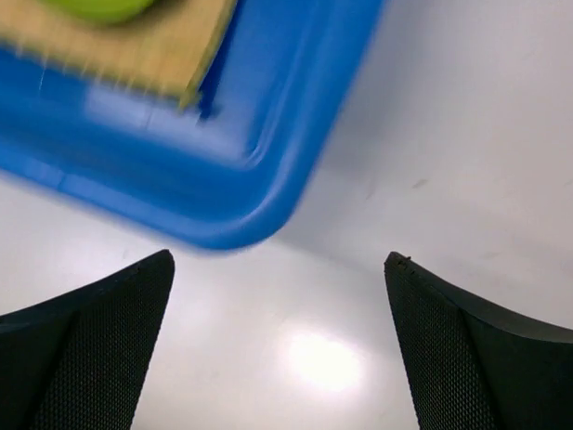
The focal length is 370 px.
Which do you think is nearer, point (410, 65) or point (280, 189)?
point (280, 189)

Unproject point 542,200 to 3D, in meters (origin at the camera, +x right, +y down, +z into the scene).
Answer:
(0.223, -0.013, 0.310)

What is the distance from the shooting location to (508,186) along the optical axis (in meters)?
0.312

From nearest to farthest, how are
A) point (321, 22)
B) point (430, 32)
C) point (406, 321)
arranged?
point (406, 321) → point (321, 22) → point (430, 32)

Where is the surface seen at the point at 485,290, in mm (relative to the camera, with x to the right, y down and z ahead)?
(177, 67, 320)

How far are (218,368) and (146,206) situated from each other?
21.4cm

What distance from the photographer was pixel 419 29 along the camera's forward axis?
1.005 ft

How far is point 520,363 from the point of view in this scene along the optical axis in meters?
0.060

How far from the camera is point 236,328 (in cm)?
33.9

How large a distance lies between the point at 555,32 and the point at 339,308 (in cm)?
30.0

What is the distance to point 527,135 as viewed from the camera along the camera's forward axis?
0.307 m

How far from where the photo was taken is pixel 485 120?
1.012 ft

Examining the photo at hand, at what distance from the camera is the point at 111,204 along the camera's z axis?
0.626ft

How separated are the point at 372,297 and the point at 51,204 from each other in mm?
309

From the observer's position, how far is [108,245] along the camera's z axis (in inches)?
13.41

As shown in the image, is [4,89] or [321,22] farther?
[4,89]

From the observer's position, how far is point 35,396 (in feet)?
0.234

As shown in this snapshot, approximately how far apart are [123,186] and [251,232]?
0.244 ft

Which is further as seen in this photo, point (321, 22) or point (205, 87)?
point (205, 87)

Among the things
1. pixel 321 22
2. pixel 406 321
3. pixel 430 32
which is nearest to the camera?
pixel 406 321

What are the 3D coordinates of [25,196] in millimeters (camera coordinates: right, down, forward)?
(-244, -17, 341)

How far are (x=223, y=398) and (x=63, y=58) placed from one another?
338 millimetres

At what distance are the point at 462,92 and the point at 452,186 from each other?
81mm
